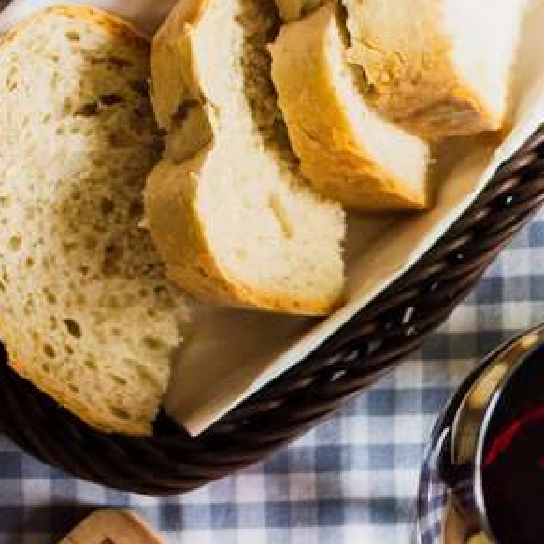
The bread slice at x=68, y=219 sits 60.0 cm from the camera.
